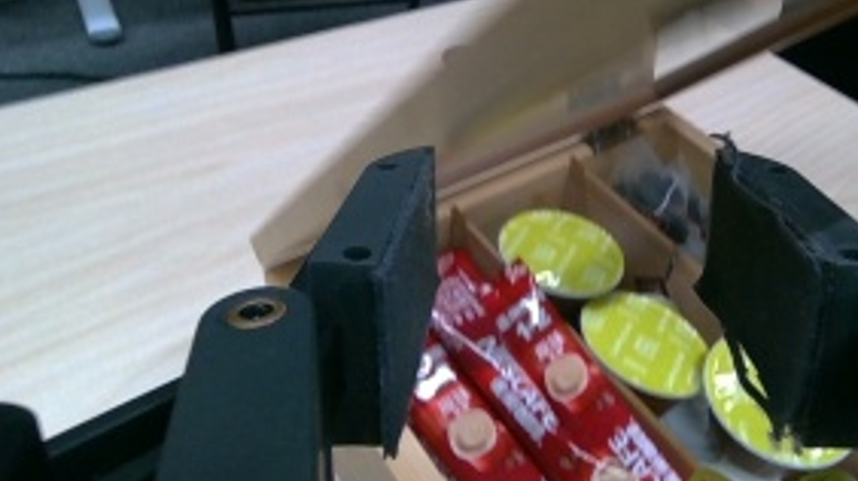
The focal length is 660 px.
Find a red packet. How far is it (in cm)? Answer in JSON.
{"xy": [460, 430], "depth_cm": 20.9}
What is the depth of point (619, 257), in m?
0.278
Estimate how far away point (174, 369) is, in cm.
29.0
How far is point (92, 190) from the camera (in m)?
0.363
